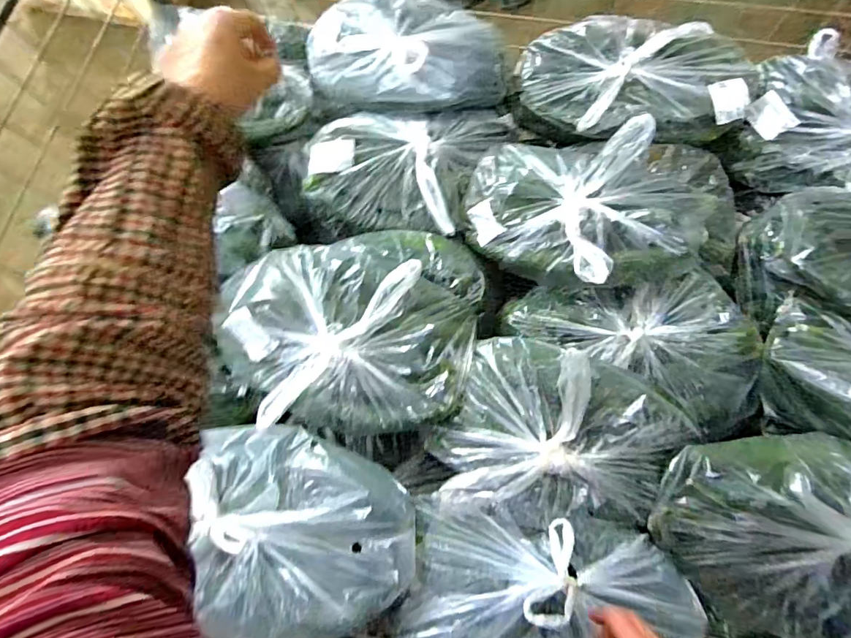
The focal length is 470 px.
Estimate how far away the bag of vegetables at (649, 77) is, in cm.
82.2
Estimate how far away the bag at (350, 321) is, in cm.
65.7
